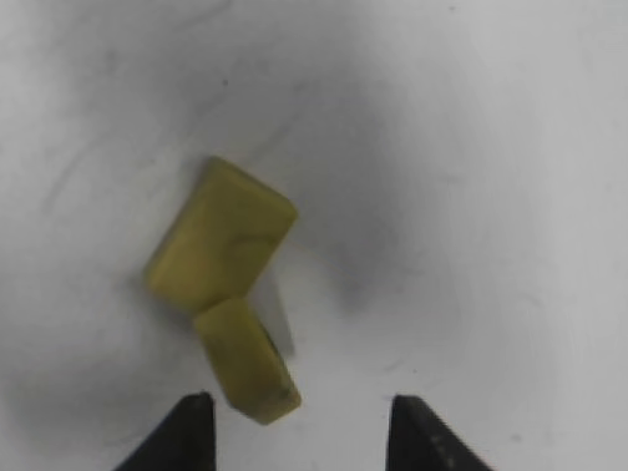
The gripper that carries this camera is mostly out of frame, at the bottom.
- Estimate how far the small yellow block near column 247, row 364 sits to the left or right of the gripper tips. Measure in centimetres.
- 1.1 cm left
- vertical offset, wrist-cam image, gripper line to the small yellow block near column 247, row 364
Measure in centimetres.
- 1.3 cm up
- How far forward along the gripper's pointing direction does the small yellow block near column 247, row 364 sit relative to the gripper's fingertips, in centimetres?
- 1.4 cm
